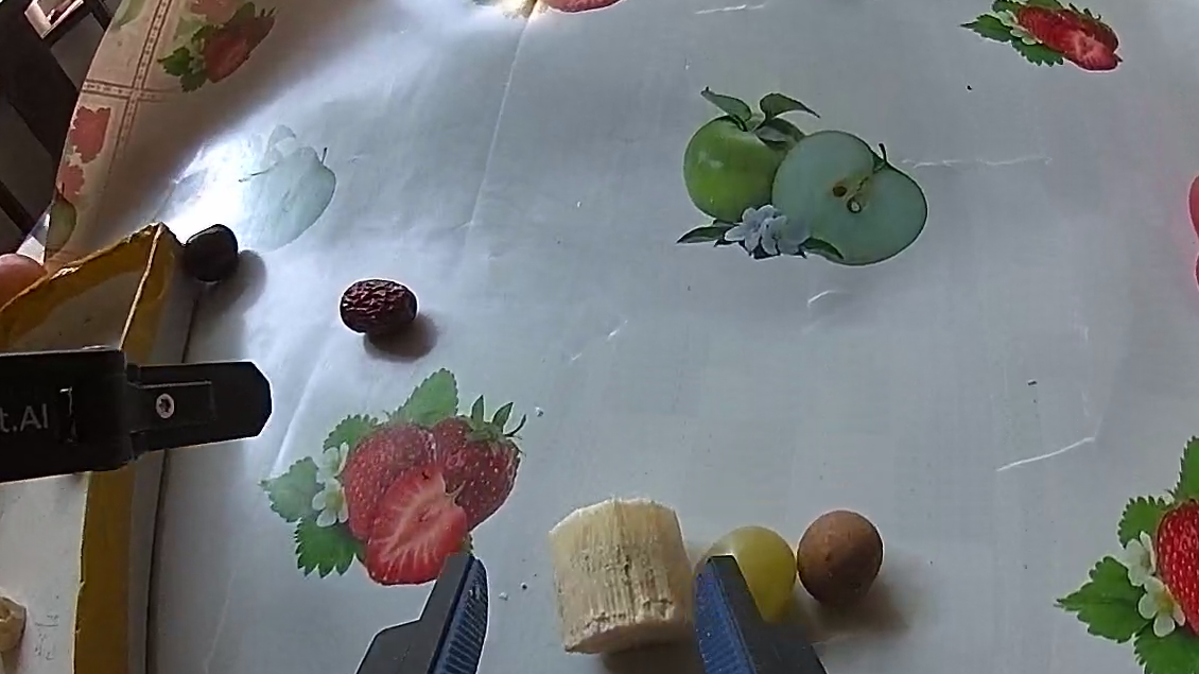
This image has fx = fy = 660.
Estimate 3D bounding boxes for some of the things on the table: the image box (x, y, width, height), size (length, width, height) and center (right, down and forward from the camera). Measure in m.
1. brown round nut: [797, 511, 86, 96], [0.020, 0.019, 0.019], [0.058, 0.054, 0.144] m

